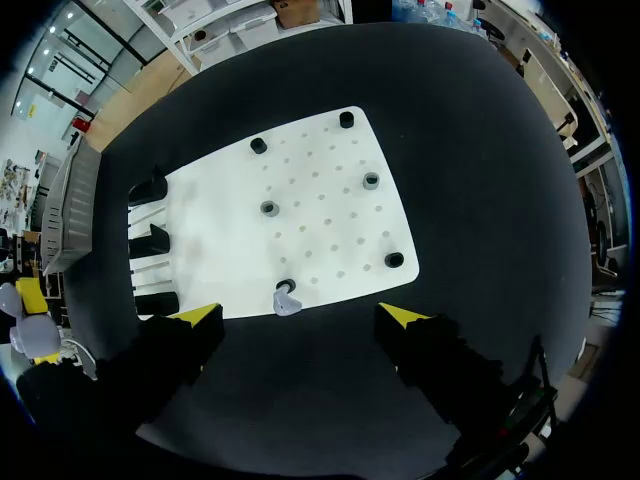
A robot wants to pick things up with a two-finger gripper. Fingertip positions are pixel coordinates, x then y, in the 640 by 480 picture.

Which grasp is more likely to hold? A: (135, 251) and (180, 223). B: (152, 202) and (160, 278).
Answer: A

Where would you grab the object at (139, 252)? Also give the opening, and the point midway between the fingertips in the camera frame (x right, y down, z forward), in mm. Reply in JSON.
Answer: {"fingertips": [[151, 216], [155, 279]], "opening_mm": 68, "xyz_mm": [-162, 15, 178]}

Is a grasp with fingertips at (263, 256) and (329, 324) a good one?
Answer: Yes

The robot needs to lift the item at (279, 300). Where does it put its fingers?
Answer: [[255, 265], [331, 323]]

